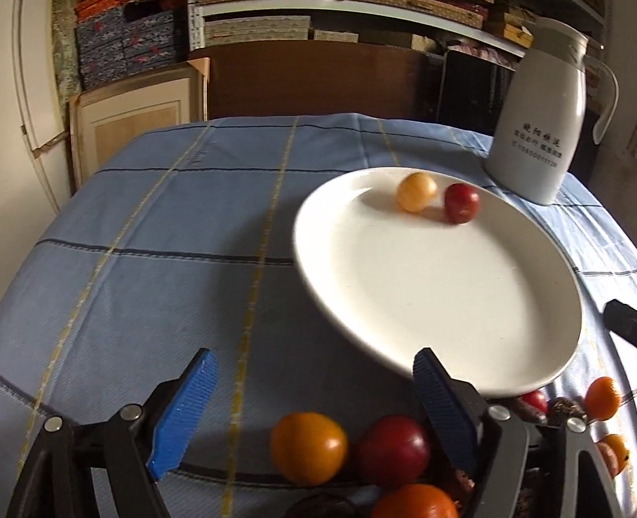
Comparing pixel column 302, row 331 and pixel column 521, row 207, the more distant object is pixel column 521, row 207.
Of pixel column 248, row 66 and pixel column 518, row 186, the one nearer the lens is pixel column 518, row 186.
Of pixel column 385, row 371 and pixel column 282, row 274, nearest the camera position is pixel column 385, row 371.
The estimated depth of pixel column 493, row 70 from the camera is 32.0 in.
